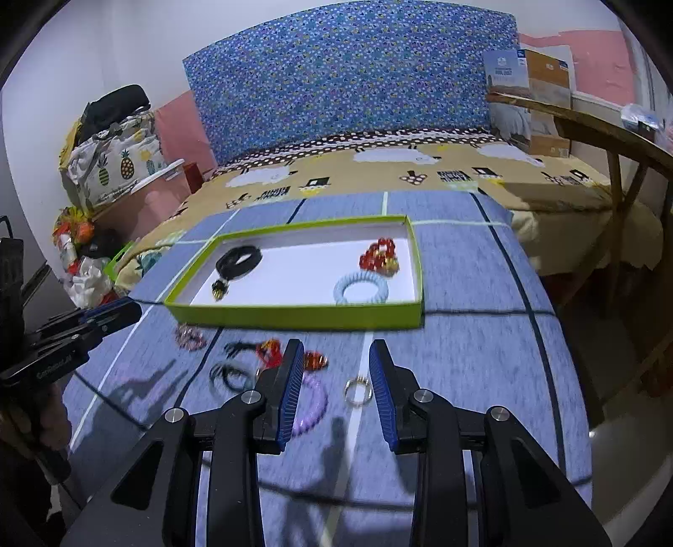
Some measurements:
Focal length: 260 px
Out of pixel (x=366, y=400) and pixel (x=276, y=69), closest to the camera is pixel (x=366, y=400).
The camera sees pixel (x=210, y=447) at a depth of 0.063 m.
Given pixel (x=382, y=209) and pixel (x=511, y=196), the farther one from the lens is pixel (x=511, y=196).
